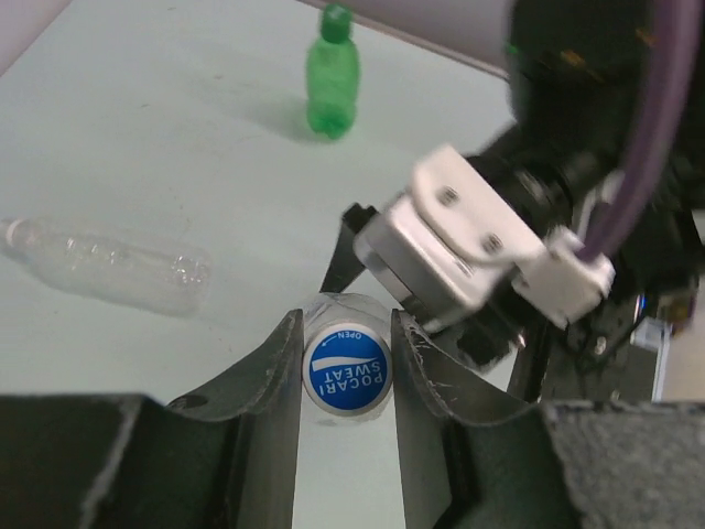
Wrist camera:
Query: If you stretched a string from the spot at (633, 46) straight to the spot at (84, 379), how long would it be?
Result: approx 494 millimeters
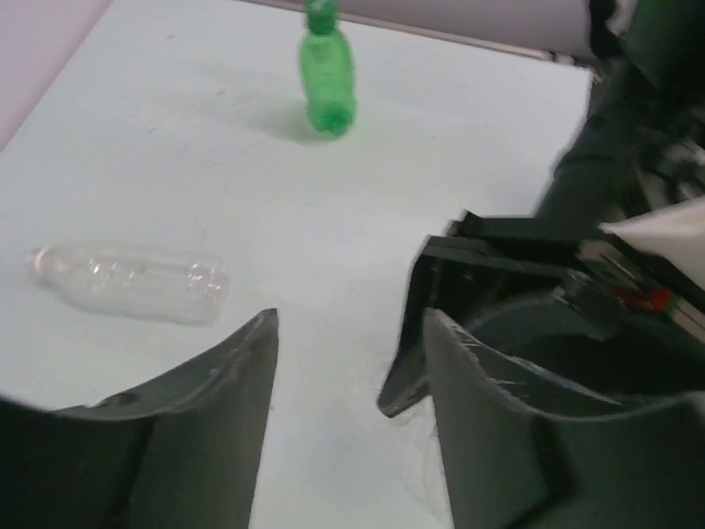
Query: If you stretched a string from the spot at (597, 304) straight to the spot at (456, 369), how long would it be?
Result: approx 43 millimeters
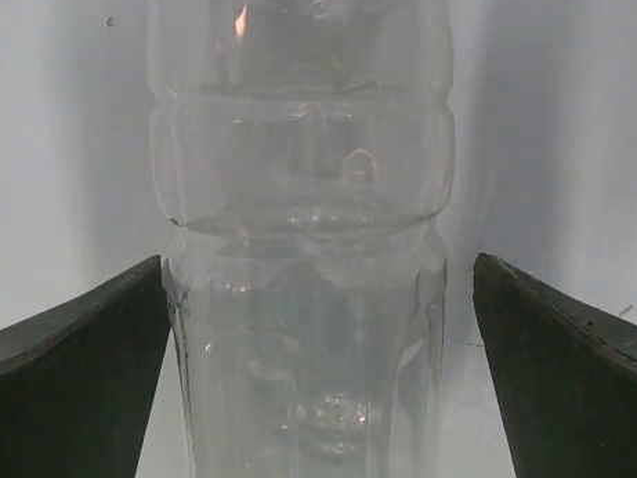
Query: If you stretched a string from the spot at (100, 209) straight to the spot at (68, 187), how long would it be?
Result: approx 12 millimeters
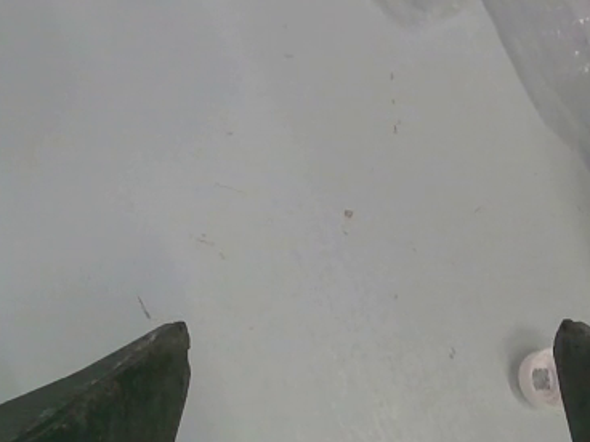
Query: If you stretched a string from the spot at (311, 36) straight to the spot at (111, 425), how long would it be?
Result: approx 260 millimeters
